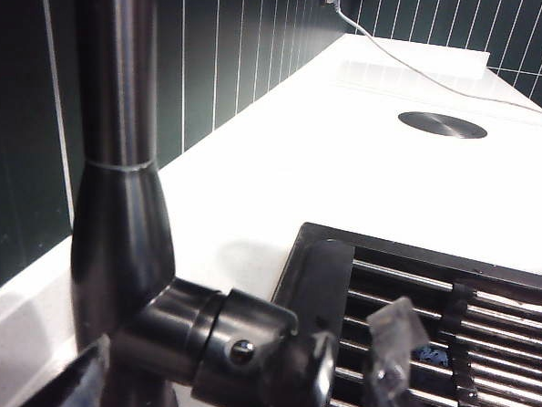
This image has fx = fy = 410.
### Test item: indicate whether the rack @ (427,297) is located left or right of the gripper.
right

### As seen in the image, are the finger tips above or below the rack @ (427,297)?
below

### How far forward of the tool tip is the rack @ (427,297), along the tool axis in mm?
214

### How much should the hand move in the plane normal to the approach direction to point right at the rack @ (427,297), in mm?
145 right, 174 down

